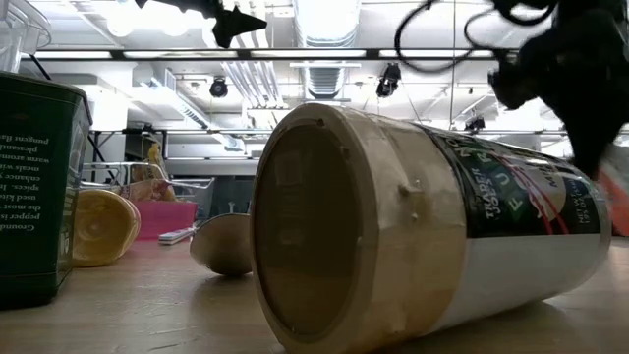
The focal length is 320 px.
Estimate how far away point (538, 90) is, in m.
0.35
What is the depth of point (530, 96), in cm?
35.9
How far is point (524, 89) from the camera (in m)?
0.35
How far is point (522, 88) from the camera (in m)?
0.34
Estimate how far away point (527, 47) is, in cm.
26.5
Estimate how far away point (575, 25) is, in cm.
24.1
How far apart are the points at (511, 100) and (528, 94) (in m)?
0.02
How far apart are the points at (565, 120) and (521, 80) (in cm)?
6.1
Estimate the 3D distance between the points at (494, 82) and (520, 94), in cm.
3.4
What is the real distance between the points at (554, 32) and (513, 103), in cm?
12.8
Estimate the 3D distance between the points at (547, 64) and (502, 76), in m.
0.04
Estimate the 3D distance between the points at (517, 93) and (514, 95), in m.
0.004
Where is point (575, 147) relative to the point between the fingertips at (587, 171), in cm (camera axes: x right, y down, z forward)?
-1.0, -2.2, 0.1
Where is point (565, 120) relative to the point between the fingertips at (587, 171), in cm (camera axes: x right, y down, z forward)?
-1.7, -4.7, 0.3
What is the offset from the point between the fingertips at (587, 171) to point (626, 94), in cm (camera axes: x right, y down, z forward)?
1.6, -6.5, -2.1
